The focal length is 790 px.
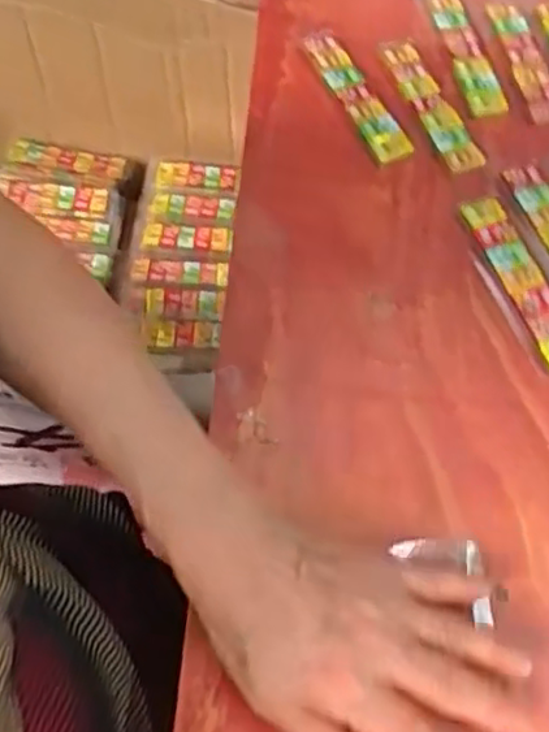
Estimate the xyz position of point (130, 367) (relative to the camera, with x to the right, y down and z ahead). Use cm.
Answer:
(-6.4, -0.1, 36.9)

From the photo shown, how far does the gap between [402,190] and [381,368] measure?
12.9 cm

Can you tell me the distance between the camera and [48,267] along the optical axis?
1.207ft

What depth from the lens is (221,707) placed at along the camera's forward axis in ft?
1.20

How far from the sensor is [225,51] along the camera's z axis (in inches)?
29.06

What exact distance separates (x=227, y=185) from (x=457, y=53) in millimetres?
358

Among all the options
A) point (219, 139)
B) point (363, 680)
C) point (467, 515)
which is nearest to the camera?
point (363, 680)

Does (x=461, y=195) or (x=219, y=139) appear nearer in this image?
(x=461, y=195)

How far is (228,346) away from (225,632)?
6.31 inches

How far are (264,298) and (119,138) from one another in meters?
0.47

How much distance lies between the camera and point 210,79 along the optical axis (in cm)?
76.9

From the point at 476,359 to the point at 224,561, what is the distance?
185 millimetres

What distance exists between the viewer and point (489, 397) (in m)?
0.43

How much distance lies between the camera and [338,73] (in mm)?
531

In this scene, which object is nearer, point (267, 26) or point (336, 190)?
point (336, 190)

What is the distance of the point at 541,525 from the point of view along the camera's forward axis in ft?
1.32

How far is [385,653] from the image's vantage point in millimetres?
338

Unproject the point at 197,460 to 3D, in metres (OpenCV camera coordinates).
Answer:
(-0.033, 0.041, 0.365)

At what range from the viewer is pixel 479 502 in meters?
0.41

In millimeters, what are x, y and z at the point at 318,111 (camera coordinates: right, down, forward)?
(30, -174, 526)

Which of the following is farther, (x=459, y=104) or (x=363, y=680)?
(x=459, y=104)

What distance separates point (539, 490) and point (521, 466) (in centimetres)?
1.5

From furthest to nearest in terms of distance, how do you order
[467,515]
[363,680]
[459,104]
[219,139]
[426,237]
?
[219,139] > [459,104] > [426,237] > [467,515] > [363,680]
